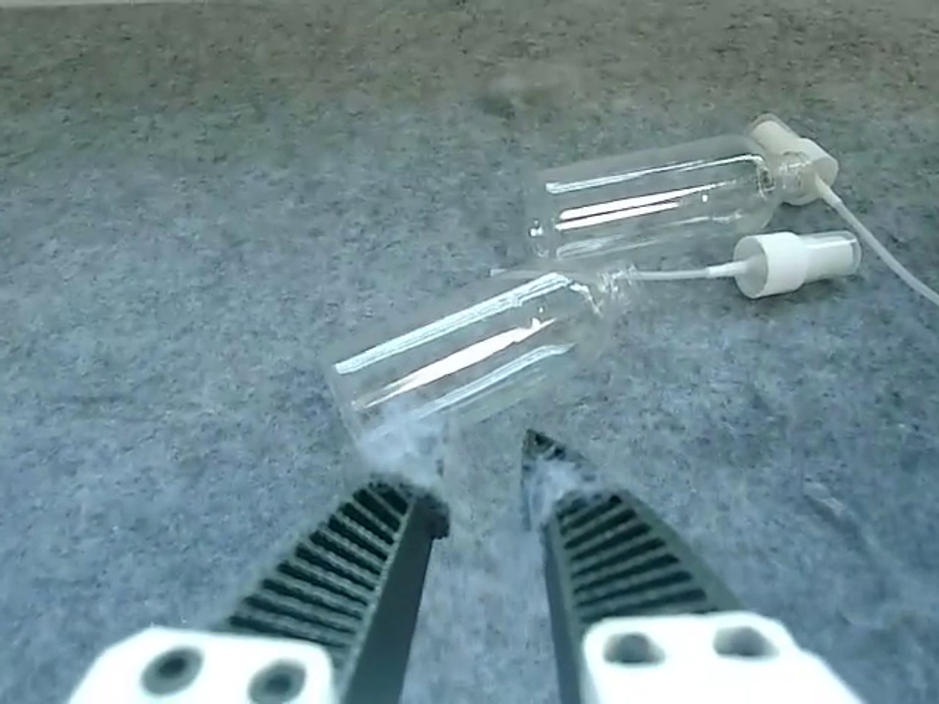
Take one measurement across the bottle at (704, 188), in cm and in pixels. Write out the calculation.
True size ≈ 12.7 cm
Edges: (528, 232), (831, 157)
Size in pixels = √((831 - 528)² + (232 - 157)²) = 312 px
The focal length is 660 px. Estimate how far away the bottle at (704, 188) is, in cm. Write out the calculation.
Distance from the camera = focal length × true size / size in pixels = 660 × 12.7 / 312 = 26.9 cm
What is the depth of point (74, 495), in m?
0.220
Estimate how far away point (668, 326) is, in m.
0.250
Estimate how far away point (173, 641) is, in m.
0.077
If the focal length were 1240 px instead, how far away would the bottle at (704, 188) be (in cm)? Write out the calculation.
Distance from the camera = focal length × true size / size in pixels = 1240 × 12.7 / 312 = 50.5 cm
